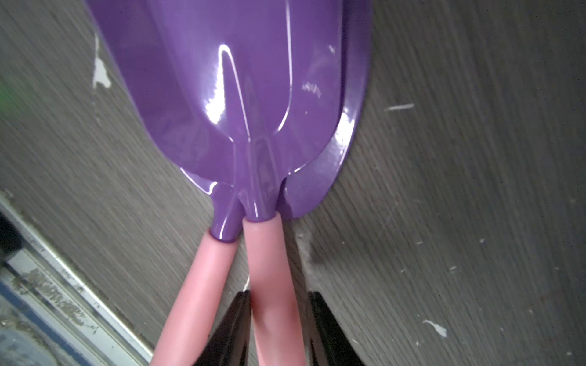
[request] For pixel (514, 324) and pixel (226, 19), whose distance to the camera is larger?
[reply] pixel (514, 324)
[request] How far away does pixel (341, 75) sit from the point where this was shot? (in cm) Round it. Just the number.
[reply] 7
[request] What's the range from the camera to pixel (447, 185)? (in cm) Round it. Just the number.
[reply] 9
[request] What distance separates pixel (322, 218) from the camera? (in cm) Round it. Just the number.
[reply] 10
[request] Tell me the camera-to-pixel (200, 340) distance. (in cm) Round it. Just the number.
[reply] 10
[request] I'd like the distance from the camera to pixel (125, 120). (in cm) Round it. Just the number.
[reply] 10
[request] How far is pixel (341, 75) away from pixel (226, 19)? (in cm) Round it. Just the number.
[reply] 4
